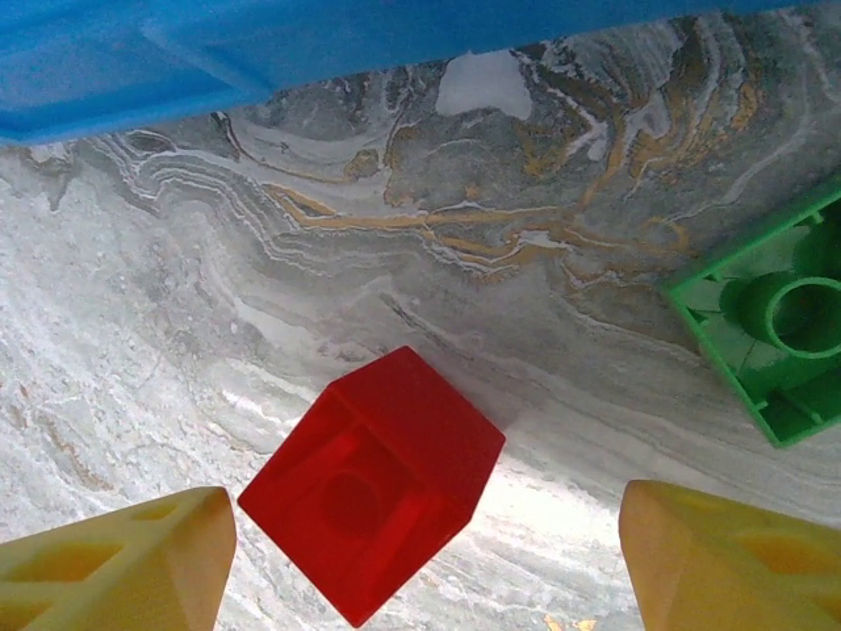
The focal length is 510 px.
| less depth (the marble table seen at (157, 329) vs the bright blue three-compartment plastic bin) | bright blue three-compartment plastic bin |
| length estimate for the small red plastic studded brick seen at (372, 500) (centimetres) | 5.0 |
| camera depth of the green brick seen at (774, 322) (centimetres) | 9.0 |
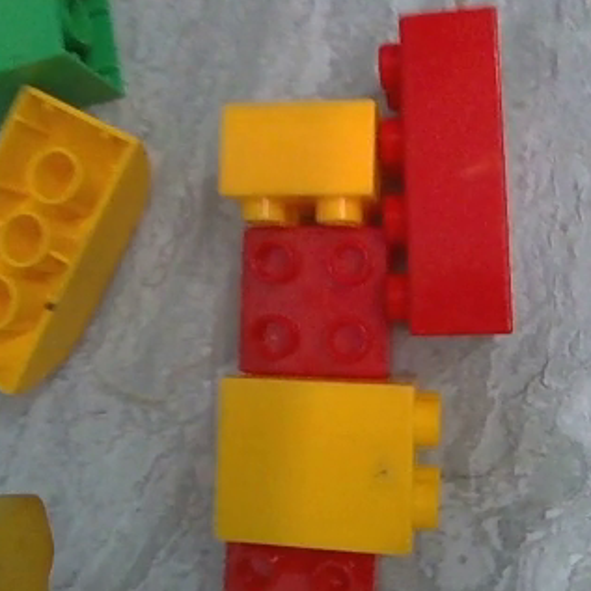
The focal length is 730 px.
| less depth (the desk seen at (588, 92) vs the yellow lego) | yellow lego |
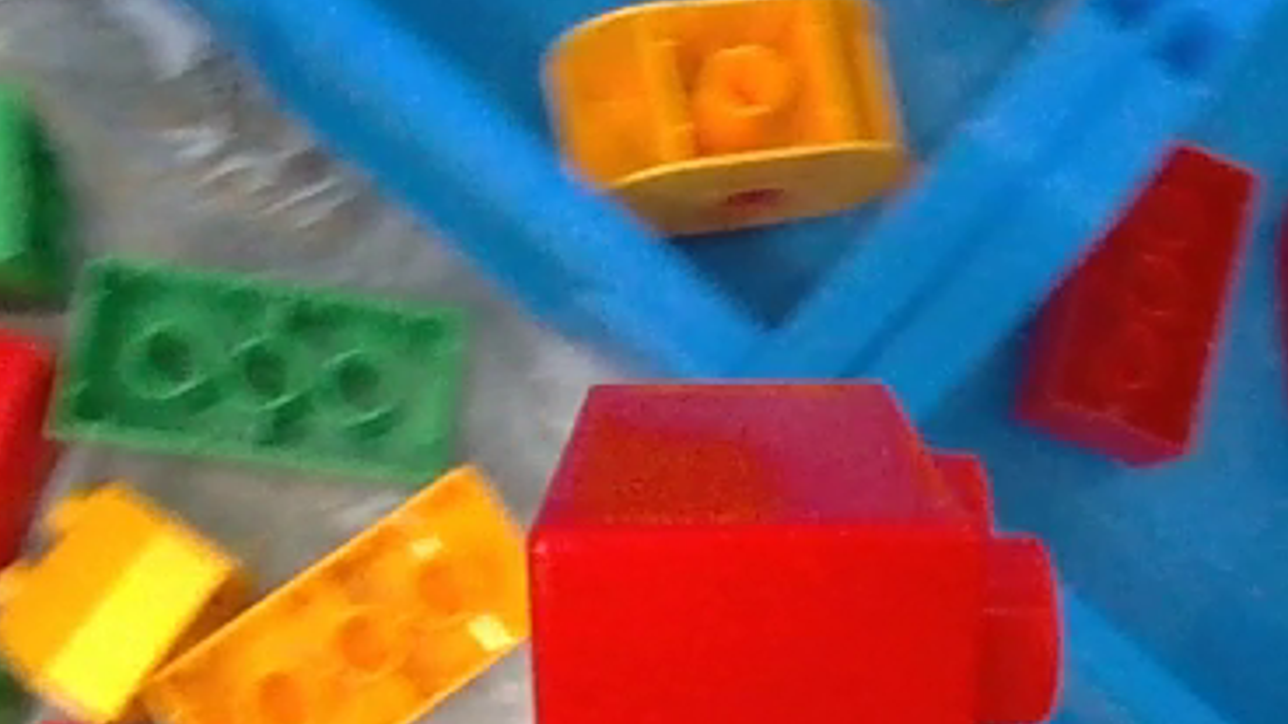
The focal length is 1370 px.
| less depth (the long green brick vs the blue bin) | blue bin |
